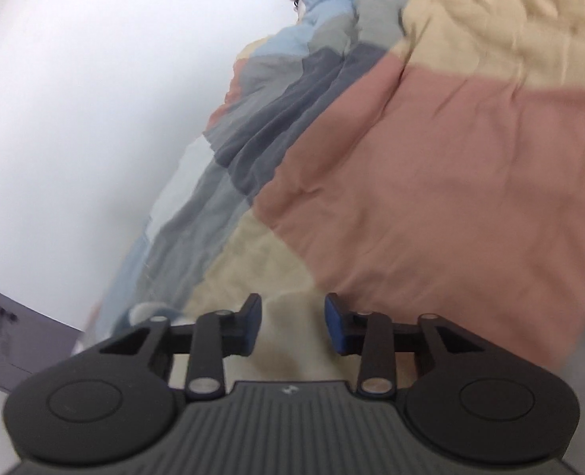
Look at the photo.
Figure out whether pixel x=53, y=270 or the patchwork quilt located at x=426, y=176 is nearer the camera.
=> I'd say the patchwork quilt located at x=426, y=176.
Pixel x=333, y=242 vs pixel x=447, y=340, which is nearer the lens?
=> I'd say pixel x=447, y=340.
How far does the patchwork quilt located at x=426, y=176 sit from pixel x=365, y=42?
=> Close to 17.1 cm.
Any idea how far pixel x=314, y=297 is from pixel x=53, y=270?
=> Straight line: 124.3 cm.
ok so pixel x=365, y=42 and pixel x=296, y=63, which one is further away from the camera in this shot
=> The more distant is pixel x=296, y=63.
